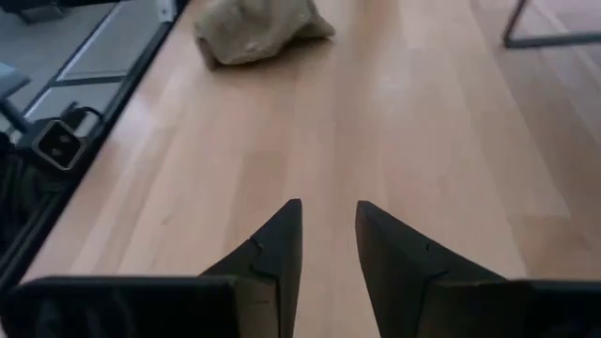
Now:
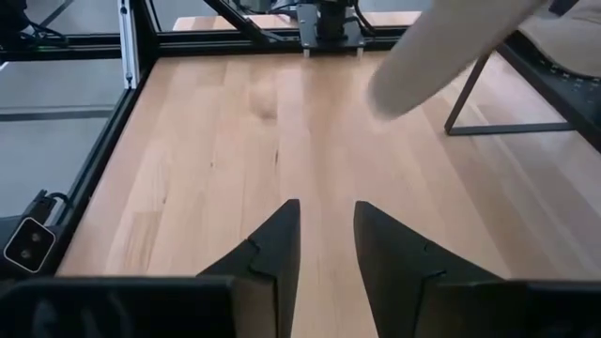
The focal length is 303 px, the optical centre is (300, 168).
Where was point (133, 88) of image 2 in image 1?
[169, 21]
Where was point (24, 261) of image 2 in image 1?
[55, 157]
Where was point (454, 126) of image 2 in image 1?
[516, 36]
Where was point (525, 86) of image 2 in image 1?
out of view
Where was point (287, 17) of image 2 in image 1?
out of view
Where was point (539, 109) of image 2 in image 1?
out of view
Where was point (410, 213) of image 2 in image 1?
[440, 131]
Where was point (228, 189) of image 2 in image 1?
[243, 106]
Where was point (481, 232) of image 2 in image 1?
[530, 153]
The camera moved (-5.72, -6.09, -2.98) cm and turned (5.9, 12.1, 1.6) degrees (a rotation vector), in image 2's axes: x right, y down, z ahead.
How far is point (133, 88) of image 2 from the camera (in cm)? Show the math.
Match in image 1: (169, 21)
Lens distortion: small
Without the rotation = (169, 21) rotated by (-5.9, -12.1, -1.6) degrees = (88, 47)
Shift in x = 88 - 133 = -45 px
Pixels from centre = 88 - 300 = -212 px
Depth = (focal length * move right - pixels from centre * move ahead) / shift = (303 * (-5.72) - (-212) * (-2.98)) / (-45) = (-1733.16 - 631.76) / (-45) = -2364.92 / (-45) = 52.6 cm
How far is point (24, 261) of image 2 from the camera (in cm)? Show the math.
Match in image 1: (55, 157)
Lens distortion: small
Without the rotation = (55, 157) rotated by (-5.9, -12.1, -1.6) degrees = (-76, 199)
Shift in x = -76 - 24 = -100 px
Pixels from centre = -76 - 300 = -376 px
Depth = (focal length * move right - pixels from centre * move ahead) / shift = (303 * (-5.72) - (-376) * (-2.98)) / (-100) = (-1733.16 - 1120.48) / (-100) = -2853.64 / (-100) = 28.5 cm
